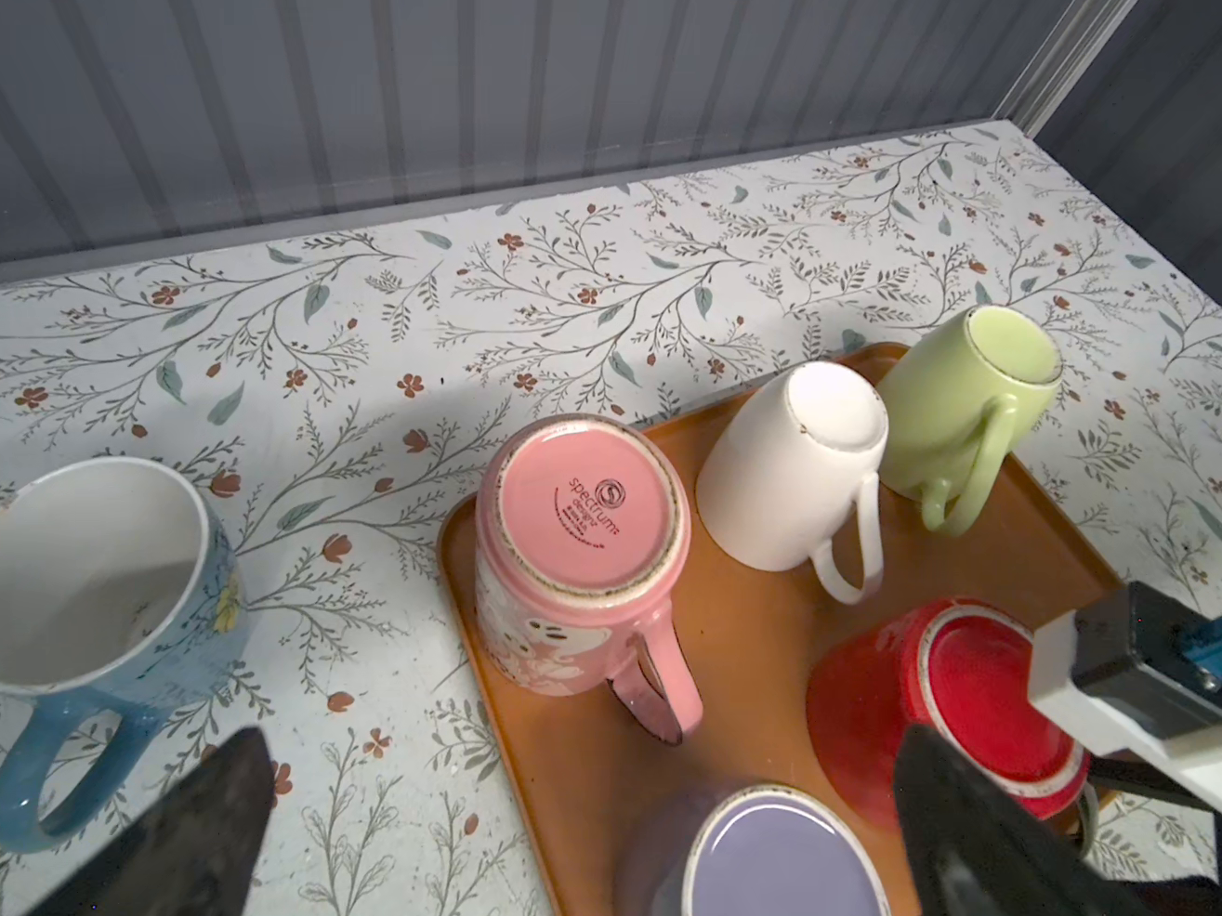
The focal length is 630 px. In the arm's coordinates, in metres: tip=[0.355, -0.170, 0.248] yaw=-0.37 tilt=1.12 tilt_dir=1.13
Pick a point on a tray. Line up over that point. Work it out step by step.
Tray: pixel (750, 637)
Where the gripper would land: (514, 856)
Offset right in the image ≈ 0.123 m
Offset up in the image ≈ 0.094 m
Image right, in the arm's axes = (cos(yaw), sin(yaw)) = (cos(-0.37), sin(-0.37)) = (0.932, -0.362)
Image up, in the arm's axes = (-sin(yaw), cos(yaw)) = (0.362, 0.932)
Move = offset right × image right + offset up × image up = 0.123 × (0.932, -0.362) + 0.094 × (0.362, 0.932) = (0.149, 0.043) m
Target = tip + move = (0.355, -0.170) + (0.149, 0.043) = (0.504, -0.127) m
Distance to move = √(0.149² + 0.043²) = 0.155 m
Already lined up (within 0.02 m)? 0.155 ≥ 0.02, so no
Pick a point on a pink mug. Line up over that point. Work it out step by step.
Pink mug: pixel (582, 512)
Where the gripper would land: (514, 856)
Offset right in the image ≈ 0.016 m
Offset up in the image ≈ 0.098 m
Image right, in the arm's axes = (cos(yaw), sin(yaw)) = (cos(-0.37), sin(-0.37)) = (0.932, -0.362)
Image up, in the arm's axes = (-sin(yaw), cos(yaw)) = (0.362, 0.932)
Move = offset right × image right + offset up × image up = 0.016 × (0.932, -0.362) + 0.098 × (0.362, 0.932) = (0.050, 0.086) m
Target = tip + move = (0.355, -0.170) + (0.050, 0.086) = (0.405, -0.084) m
Distance to move = √(0.050² + 0.086²) = 0.099 m
Already lined up (within 0.02 m)? 0.099 ≥ 0.02, so no
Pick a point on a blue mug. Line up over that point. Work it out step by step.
Blue mug: pixel (93, 582)
Where the gripper would land: (514, 856)
Offset right in the image ≈ -0.195 m
Offset up in the image ≈ 0.094 m
Image right, in the arm's axes = (cos(yaw), sin(yaw)) = (cos(-0.37), sin(-0.37)) = (0.932, -0.362)
Image up, in the arm's axes = (-sin(yaw), cos(yaw)) = (0.362, 0.932)
Move = offset right × image right + offset up × image up = -0.195 × (0.932, -0.362) + 0.094 × (0.362, 0.932) = (-0.148, 0.158) m
Target = tip + move = (0.355, -0.170) + (-0.148, 0.158) = (0.207, -0.012) m
Distance to move = √((-0.148)² + 0.158²) = 0.216 m
Already lined up (within 0.02 m)? 0.216 ≥ 0.02, so no
